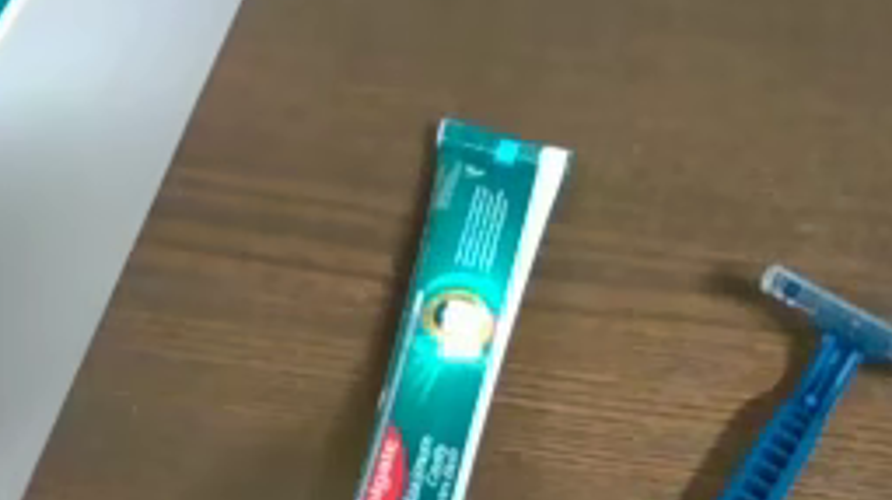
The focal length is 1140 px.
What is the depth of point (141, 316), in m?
0.268
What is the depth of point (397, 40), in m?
0.336
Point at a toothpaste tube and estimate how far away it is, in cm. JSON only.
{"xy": [498, 176], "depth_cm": 28.3}
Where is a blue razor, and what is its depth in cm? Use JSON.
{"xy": [865, 337], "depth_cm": 25.2}
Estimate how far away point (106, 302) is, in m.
0.269
